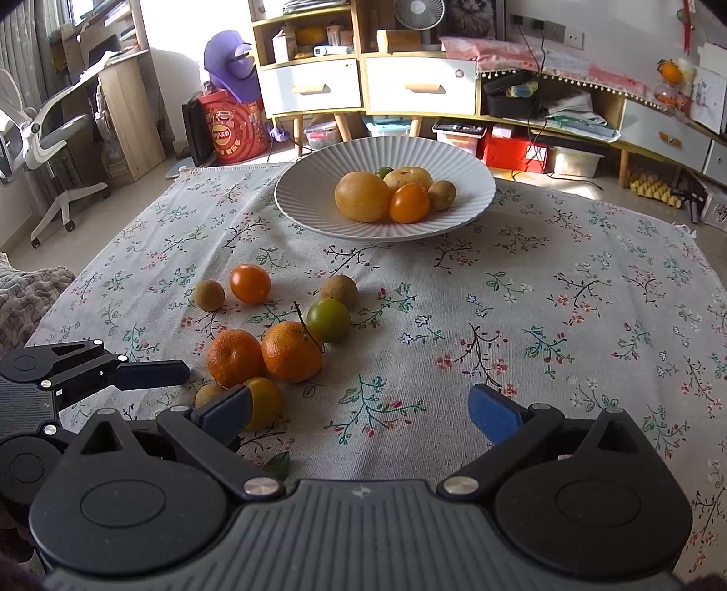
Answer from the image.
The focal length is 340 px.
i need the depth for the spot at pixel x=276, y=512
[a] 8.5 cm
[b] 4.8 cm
b
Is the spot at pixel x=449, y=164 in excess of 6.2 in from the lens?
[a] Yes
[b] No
a
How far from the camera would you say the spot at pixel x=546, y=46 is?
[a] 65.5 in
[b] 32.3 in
b
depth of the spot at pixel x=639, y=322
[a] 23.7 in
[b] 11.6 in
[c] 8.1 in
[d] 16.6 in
c
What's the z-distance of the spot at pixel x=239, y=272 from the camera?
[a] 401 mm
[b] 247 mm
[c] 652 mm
b
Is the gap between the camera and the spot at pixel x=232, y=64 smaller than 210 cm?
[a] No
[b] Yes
b
